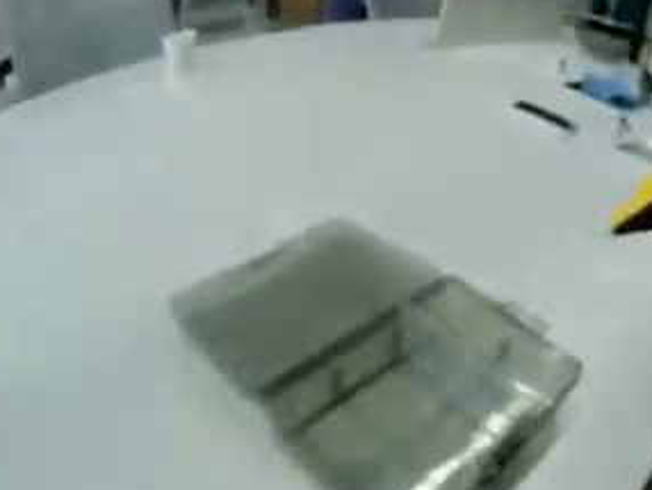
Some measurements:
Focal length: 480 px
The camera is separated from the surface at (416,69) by 944 millimetres.
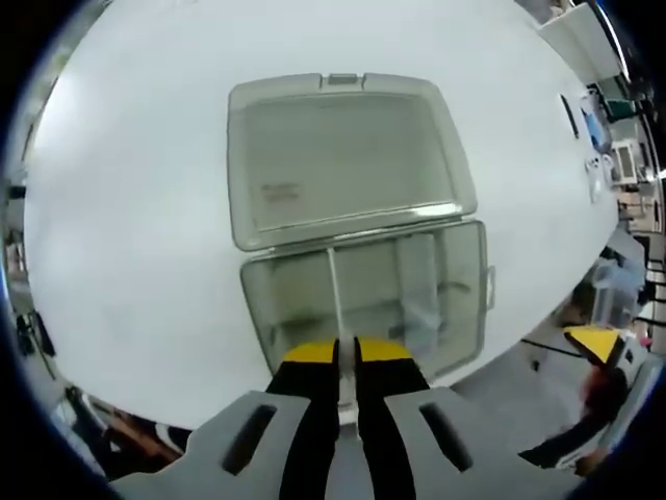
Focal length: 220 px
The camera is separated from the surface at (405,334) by 180 millimetres.
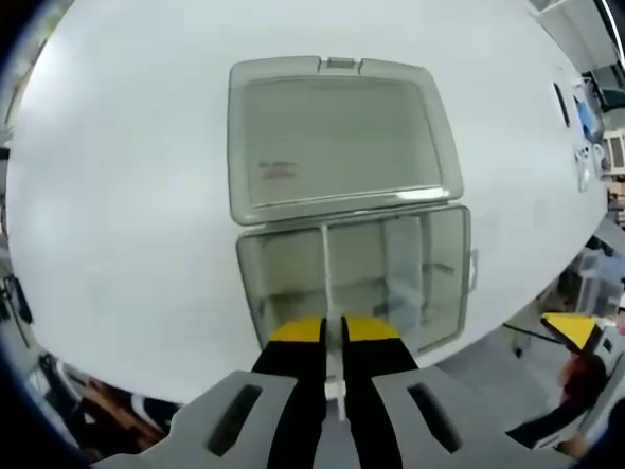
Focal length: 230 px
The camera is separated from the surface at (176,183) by 154 millimetres.
